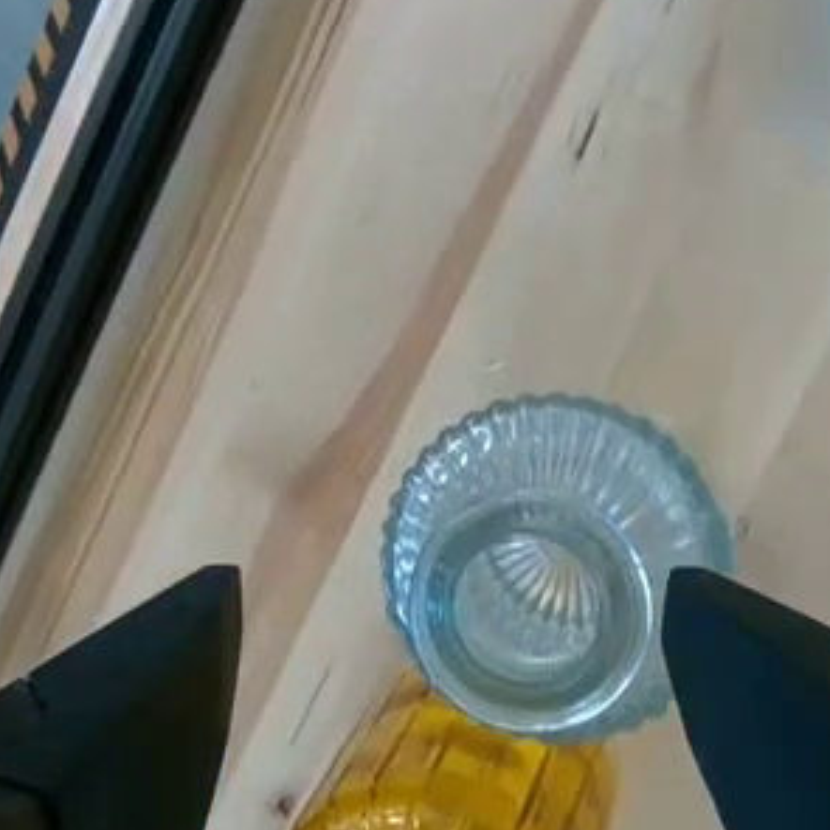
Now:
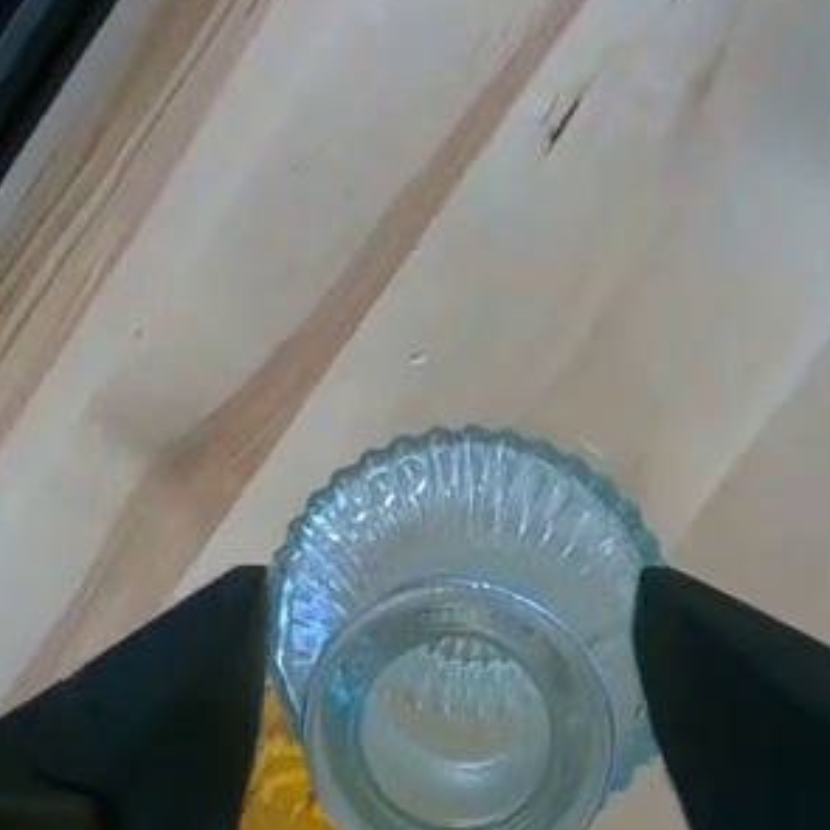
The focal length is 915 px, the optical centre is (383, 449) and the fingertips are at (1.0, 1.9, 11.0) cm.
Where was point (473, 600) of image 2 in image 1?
[539, 505]
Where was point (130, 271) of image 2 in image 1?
[238, 334]
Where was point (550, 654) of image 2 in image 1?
[605, 557]
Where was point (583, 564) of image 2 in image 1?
[639, 501]
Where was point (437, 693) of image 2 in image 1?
[514, 581]
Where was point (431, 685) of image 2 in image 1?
[509, 574]
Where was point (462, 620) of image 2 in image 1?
[530, 520]
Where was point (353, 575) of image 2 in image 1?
[442, 518]
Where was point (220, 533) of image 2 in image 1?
[345, 547]
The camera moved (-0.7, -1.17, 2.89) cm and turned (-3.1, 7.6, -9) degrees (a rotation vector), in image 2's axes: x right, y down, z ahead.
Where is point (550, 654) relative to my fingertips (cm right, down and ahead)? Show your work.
In image 1: (605, 557)
Lens distortion: small
With the camera's turn undone = (605, 557) rotated by (3.1, -7.6, 9) degrees = (464, 528)
Disparity in y = 528 − 654 = -126 px
Pixels from centre = 528 − 449 = 79 px
Depth = (focal length × move down − pixels from centre × move ahead) / disparity = (915 × (-1.17) − 79 × 2.89) / (-126) = (-1070.55 − 228.31) / (-126) = -1298.86 / (-126) = 10.3 cm
Right of the camera = (x − centre x) × depth / focal length = (550 − 383) × 10.3 / 915 = 1.9 cm
Down from the camera = (y − centre y) × depth / focal length = (654 − 449) × 10.3 / 915 = 2.3 cm
Offset = (right, down, depth) − fingertips = (1.9, 2.3, 10.3) − (1.0, 1.9, 11.0) = (0.9, 0.4, -0.7) cm
Between the fingers? yes
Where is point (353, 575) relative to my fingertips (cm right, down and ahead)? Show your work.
In image 1: (442, 518)
Lens distortion: small
With the camera's turn undone = (442, 518) rotated by (3.1, -7.6, 9) degrees = (313, 467)
Disparity in y = 467 − 575 = -108 px
Pixels from centre = 467 − 449 = 18 px
Depth = (focal length × move down − pixels from centre × move ahead) / disparity = (915 × (-1.17) − 18 × 2.89) / (-108) = (-1070.55 − 52.02) / (-108) = -1122.57 / (-108) = 10.4 cm
Right of the camera = (x − centre x) × depth / focal length = (353 − 383) × 10.4 / 915 = -0.3 cm
Down from the camera = (y − centre y) × depth / focal length = (575 − 449) × 10.4 / 915 = 1.4 cm
Offset = (right, down, depth) − fingertips = (-0.3, 1.4, 10.4) − (1.0, 1.9, 11.0) = (-1.3, -0.5, -0.6) cm
Between the fingers? yes
